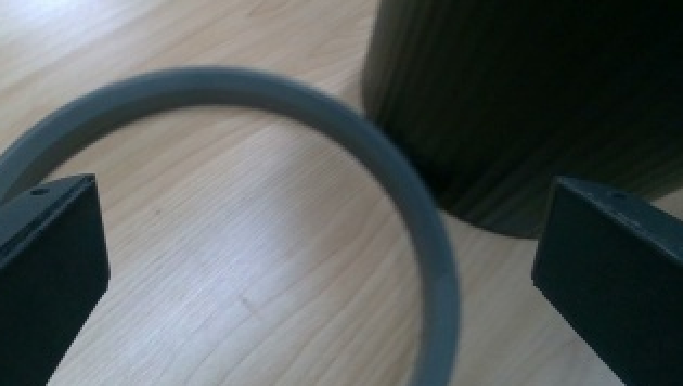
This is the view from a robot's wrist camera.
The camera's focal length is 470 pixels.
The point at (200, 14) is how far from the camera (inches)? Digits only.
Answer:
12.9
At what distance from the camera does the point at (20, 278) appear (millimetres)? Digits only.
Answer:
63
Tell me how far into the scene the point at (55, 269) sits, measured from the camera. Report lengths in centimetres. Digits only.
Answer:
7.2
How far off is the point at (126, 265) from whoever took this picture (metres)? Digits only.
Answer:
0.238
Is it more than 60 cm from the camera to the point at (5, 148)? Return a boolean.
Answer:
false
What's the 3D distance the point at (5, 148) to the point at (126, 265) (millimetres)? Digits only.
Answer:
106
